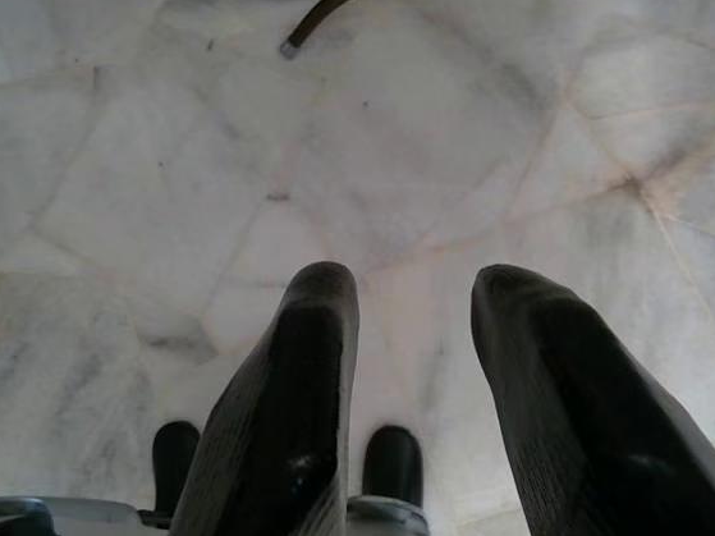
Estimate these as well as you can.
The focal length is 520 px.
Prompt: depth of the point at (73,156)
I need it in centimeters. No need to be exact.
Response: 81 centimetres

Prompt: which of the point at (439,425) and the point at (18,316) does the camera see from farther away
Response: the point at (18,316)

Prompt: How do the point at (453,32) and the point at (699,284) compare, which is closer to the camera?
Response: the point at (699,284)

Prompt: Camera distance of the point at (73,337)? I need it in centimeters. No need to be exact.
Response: 74 centimetres

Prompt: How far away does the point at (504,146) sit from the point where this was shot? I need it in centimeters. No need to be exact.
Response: 70 centimetres

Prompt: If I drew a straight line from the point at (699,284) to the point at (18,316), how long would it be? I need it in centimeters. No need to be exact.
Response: 94 centimetres

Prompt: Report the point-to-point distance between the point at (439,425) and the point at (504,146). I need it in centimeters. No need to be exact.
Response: 38 centimetres

